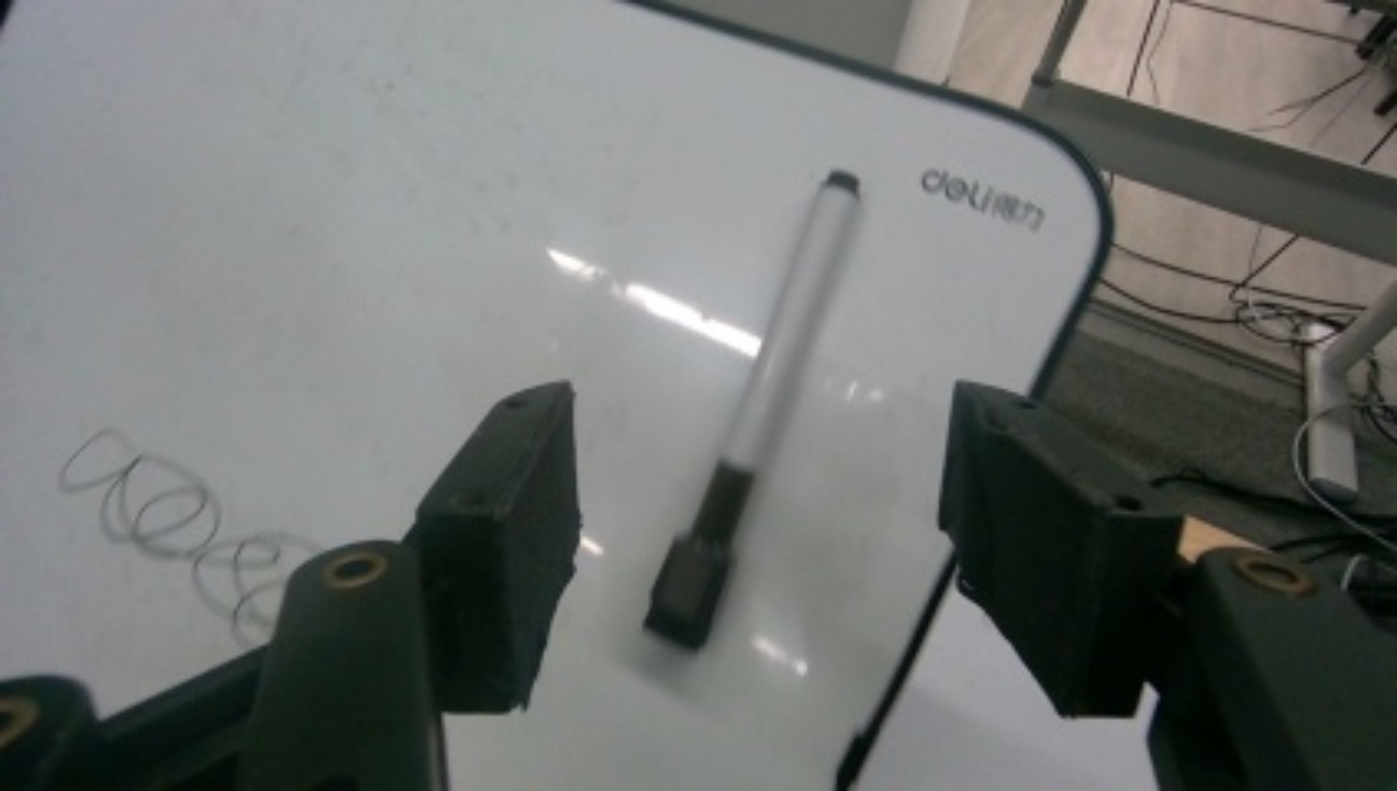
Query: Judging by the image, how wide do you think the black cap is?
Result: 15 millimeters.
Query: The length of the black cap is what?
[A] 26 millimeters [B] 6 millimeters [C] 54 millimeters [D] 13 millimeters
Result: A
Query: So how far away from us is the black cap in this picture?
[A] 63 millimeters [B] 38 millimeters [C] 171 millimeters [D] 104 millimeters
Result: C
